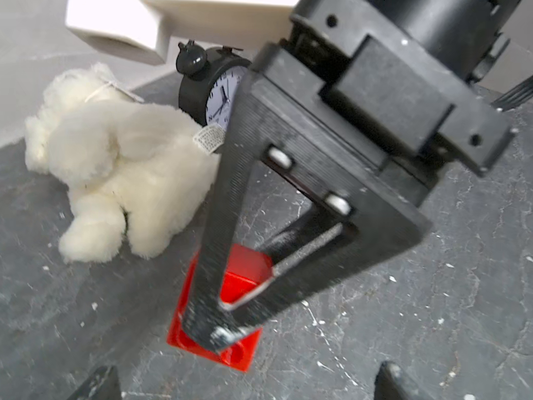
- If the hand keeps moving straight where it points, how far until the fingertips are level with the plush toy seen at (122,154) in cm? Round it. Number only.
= 21
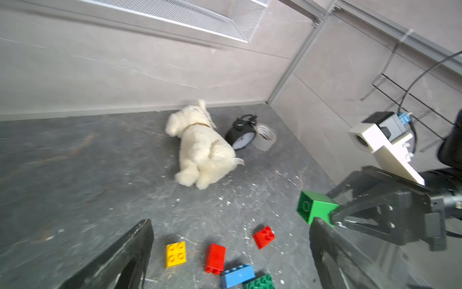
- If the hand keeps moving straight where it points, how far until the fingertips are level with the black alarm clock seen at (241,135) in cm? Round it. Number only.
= 39
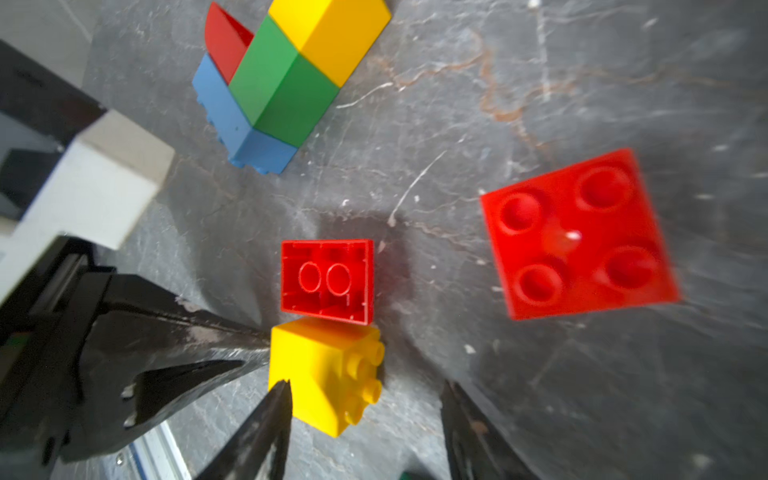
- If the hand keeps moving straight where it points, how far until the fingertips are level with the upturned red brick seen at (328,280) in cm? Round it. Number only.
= 3
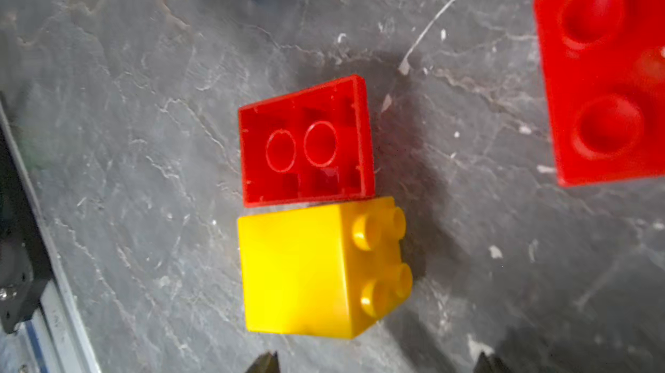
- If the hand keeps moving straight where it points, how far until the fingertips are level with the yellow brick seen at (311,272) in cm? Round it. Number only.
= 1
